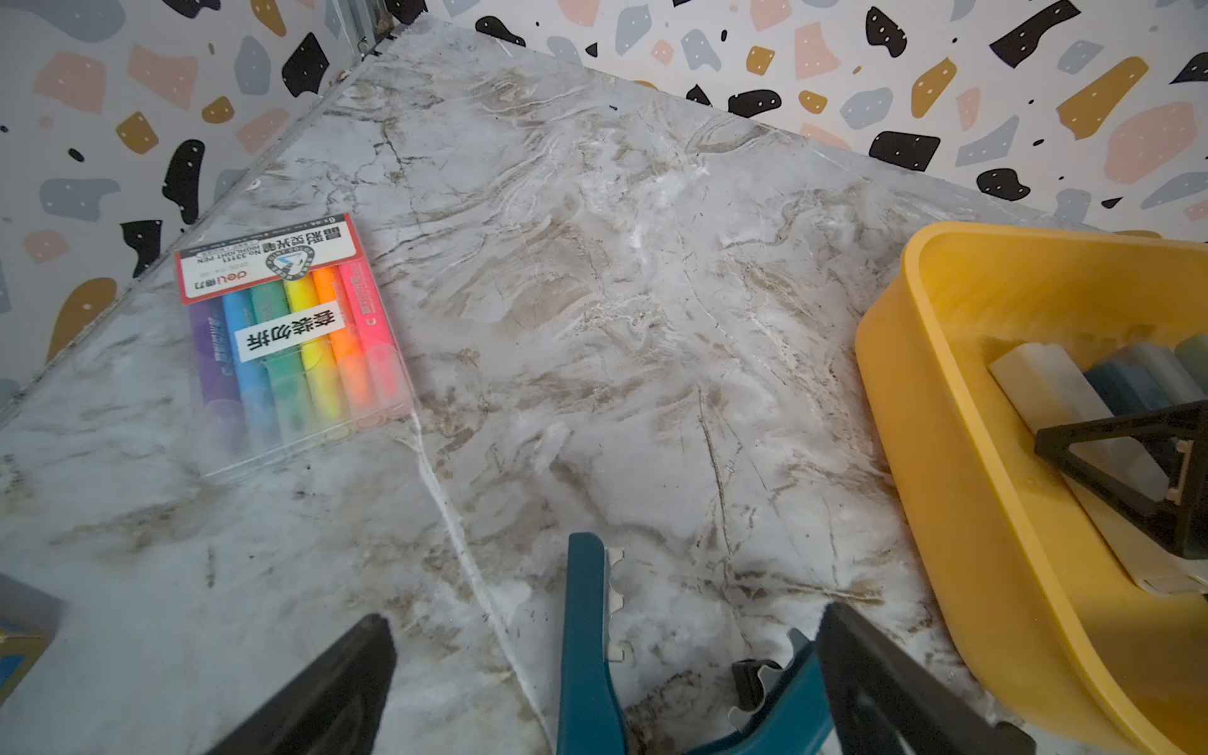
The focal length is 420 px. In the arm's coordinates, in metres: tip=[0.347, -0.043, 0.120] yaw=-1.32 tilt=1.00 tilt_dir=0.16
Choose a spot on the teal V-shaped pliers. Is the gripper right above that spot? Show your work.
Teal V-shaped pliers: at (586, 628)
Where the gripper would land: (567, 641)
Error right in the image: about 0.007 m
Error up in the image: about 0.004 m
Image right, in the arm's axes = (cos(yaw), sin(yaw)) = (cos(-1.32), sin(-1.32)) = (0.248, -0.969)
Image up, in the arm's axes = (-sin(yaw), cos(yaw)) = (0.969, 0.248)
Move = error right * image right + error up * image up = 0.007 * (0.248, -0.969) + 0.004 * (0.969, 0.248) = (0.006, -0.006) m
Target = tip + move = (0.347, -0.043) + (0.006, -0.006) = (0.353, -0.049) m
Distance to move = sqrt(0.006^2 + (-0.006)^2) = 0.008 m
Lined up (within 0.02 m)? 0.008 < 0.02, so yes
